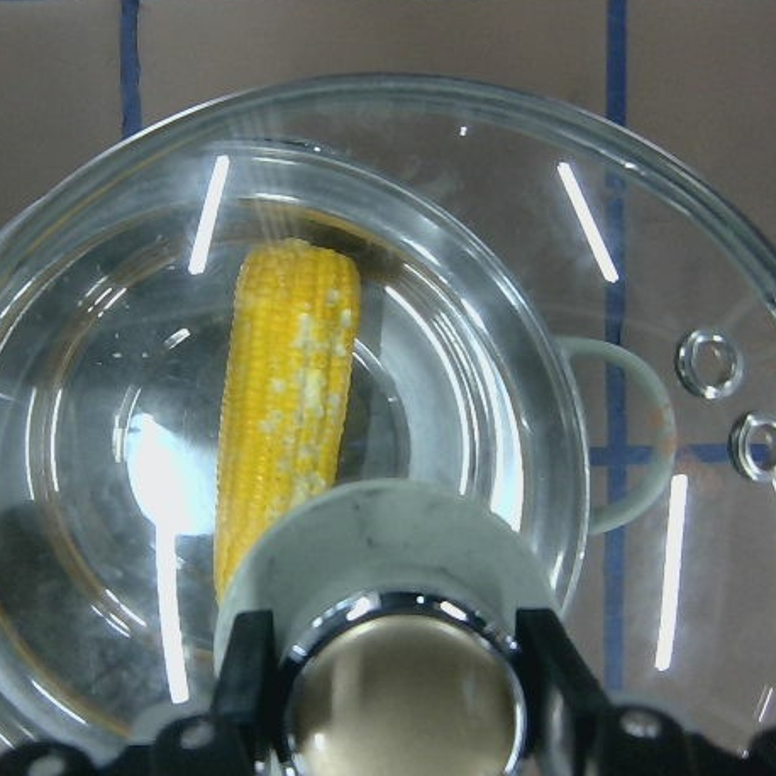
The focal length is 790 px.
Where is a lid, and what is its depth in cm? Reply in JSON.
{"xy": [85, 492], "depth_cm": 27.6}
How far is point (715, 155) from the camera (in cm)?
39.1
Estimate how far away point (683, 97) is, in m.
0.389
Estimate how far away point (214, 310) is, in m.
0.289
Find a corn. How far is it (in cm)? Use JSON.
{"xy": [295, 292], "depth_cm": 29.8}
